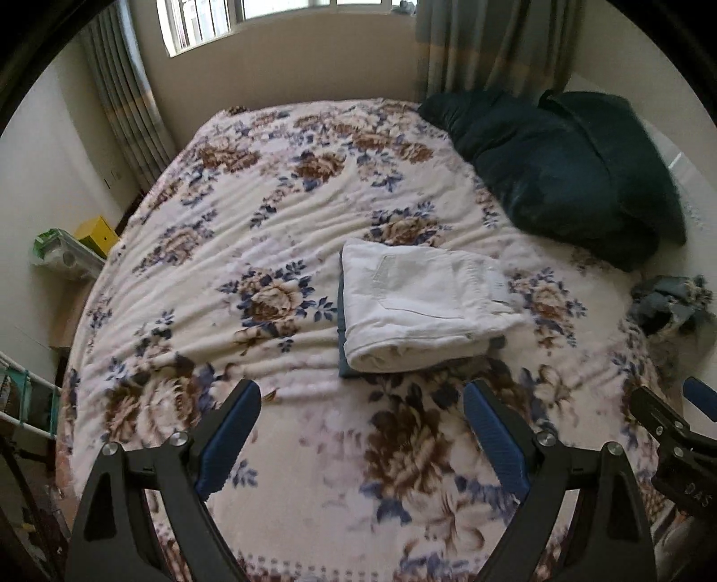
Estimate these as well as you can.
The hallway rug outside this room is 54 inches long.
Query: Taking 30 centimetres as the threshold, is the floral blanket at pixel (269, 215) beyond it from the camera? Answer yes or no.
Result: yes
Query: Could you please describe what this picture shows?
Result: The picture shows a bed with a floral cover seen from above, with folded clothing in the middle, a dark bundle of fabric at the upper right, curtains and a window behind, and robot gripper fingers in the foreground.
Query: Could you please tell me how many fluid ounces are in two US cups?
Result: There are 16 US fluid ounces in two US cups.
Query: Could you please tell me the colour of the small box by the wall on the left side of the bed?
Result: The small box by the wall on the left is yellow.
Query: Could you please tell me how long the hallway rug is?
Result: The hallway rug is 54 inches long.
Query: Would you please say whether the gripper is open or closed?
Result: The gripper is open, with its two fingers spread well apart.
